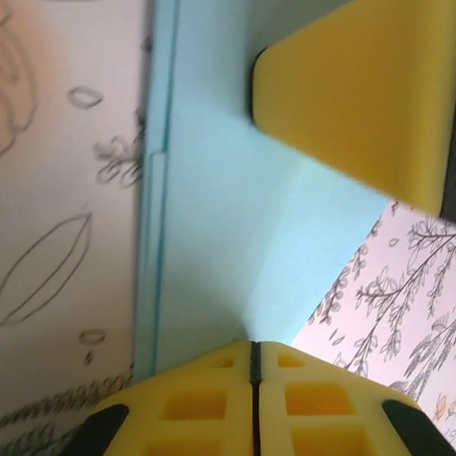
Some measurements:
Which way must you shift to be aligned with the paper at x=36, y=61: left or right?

Left, judging by the image.

